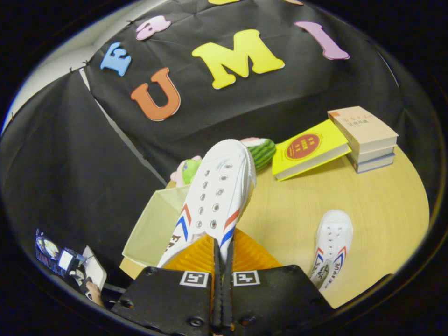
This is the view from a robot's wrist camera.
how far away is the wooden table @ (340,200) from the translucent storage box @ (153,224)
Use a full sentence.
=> The segment joining the translucent storage box @ (153,224) and the wooden table @ (340,200) has a length of 56.1 cm.
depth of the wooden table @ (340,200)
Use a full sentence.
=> The z-distance from the camera to the wooden table @ (340,200) is 32.0 cm.
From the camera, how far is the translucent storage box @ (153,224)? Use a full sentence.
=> The translucent storage box @ (153,224) has a depth from the camera of 42.0 cm.
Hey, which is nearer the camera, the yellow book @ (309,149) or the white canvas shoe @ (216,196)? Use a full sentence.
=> Looking at the yellow book @ (309,149) and the white canvas shoe @ (216,196), the camera sits closer to the white canvas shoe.
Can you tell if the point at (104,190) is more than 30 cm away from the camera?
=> Yes
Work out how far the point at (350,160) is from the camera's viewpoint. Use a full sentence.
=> From where the picture was taken, the point at (350,160) is about 38.0 cm away.
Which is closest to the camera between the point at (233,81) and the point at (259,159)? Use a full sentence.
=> Measured from the camera, the closer of the point at (233,81) and the point at (259,159) is the point at (259,159).
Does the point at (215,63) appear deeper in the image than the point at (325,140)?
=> Yes
